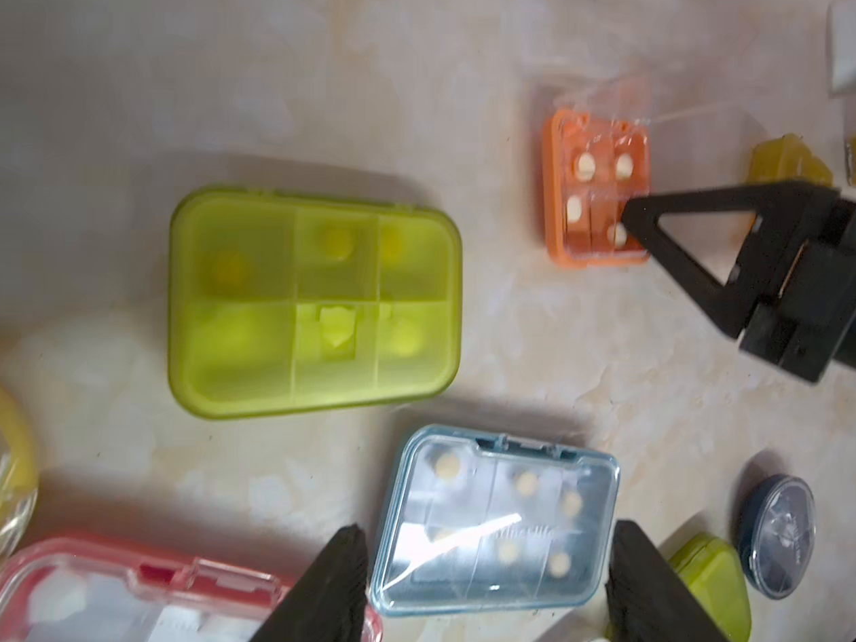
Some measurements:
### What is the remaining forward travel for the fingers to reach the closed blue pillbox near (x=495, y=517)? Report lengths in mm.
around 72 mm

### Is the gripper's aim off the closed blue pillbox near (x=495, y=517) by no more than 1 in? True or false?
false

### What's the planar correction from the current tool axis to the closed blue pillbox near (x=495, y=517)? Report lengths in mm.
right 7 mm, then down 77 mm

